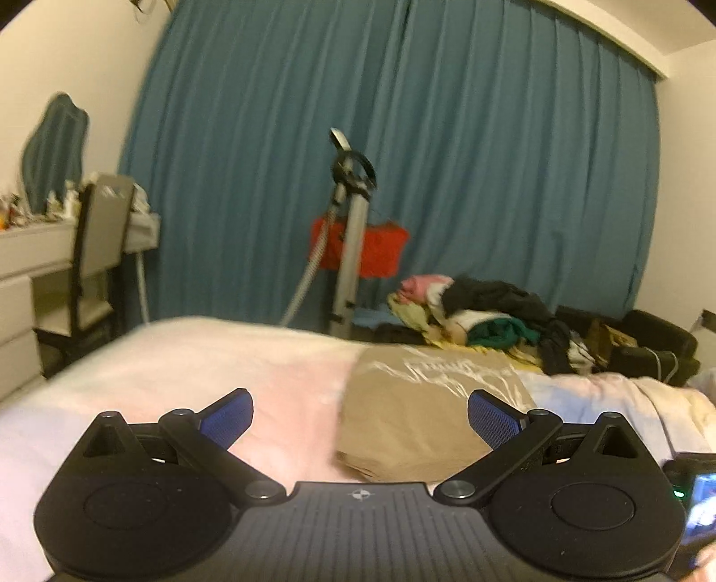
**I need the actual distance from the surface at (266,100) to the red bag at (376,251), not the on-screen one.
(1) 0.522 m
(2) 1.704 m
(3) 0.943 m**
3

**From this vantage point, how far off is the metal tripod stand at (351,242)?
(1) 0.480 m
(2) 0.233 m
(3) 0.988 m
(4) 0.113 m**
3

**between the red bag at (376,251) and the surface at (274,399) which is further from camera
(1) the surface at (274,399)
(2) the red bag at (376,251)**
2

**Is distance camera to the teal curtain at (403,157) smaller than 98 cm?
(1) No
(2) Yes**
1

